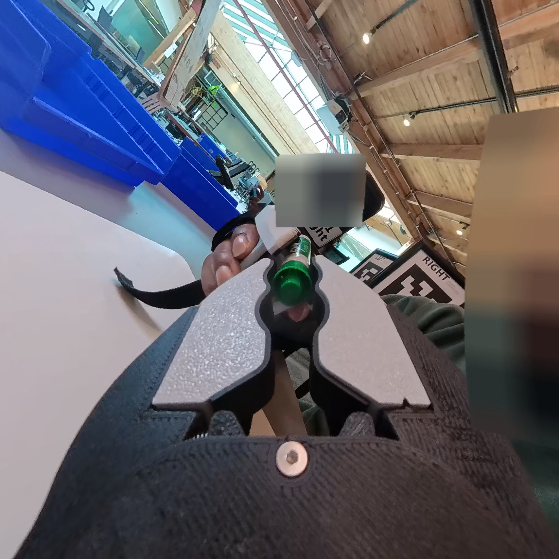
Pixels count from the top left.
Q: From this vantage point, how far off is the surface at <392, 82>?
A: 351.2 centimetres
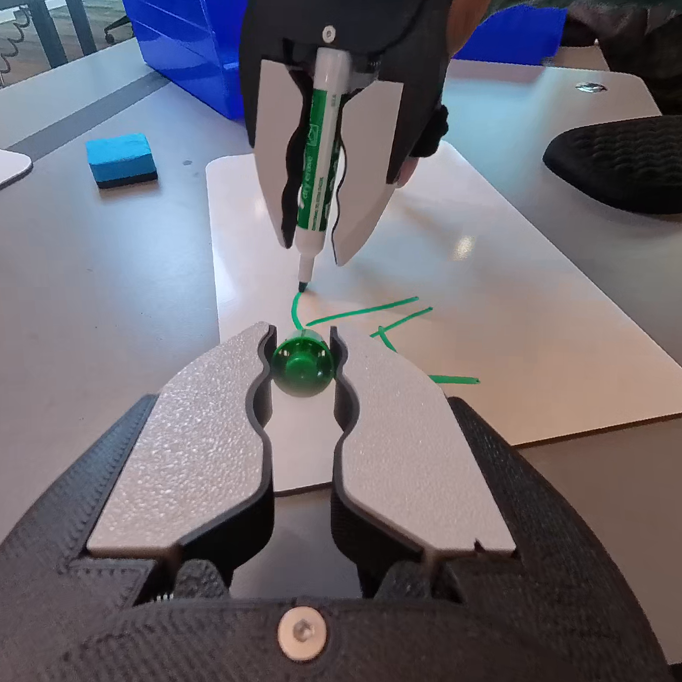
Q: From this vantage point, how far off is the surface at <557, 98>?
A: 50.9 centimetres
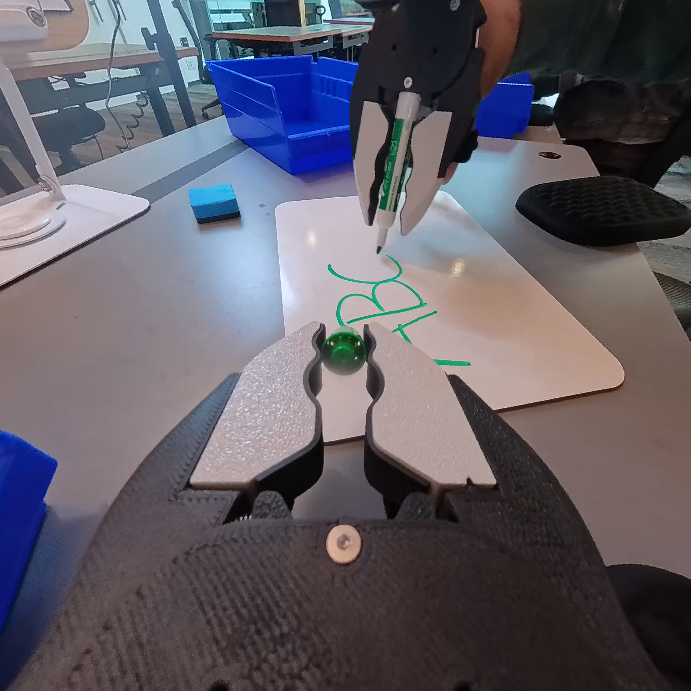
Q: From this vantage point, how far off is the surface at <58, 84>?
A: 157.4 centimetres
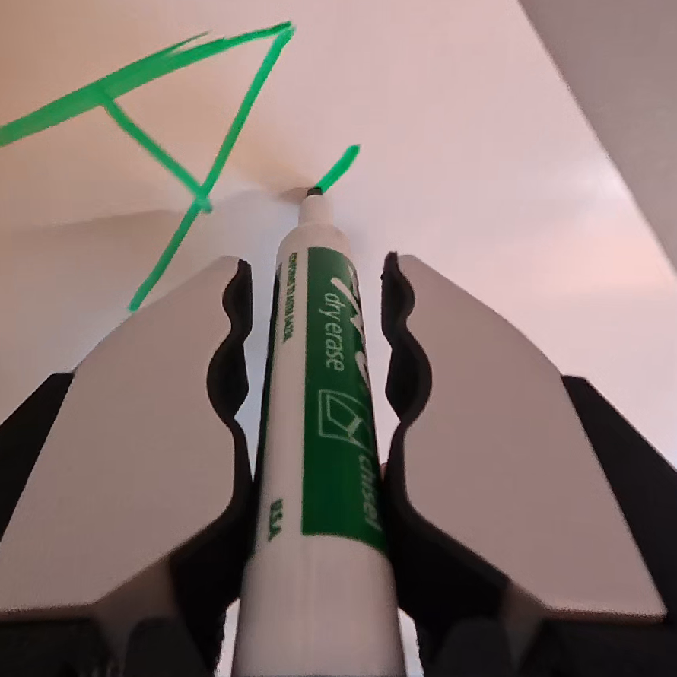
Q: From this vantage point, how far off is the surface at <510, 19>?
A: 14.2 centimetres
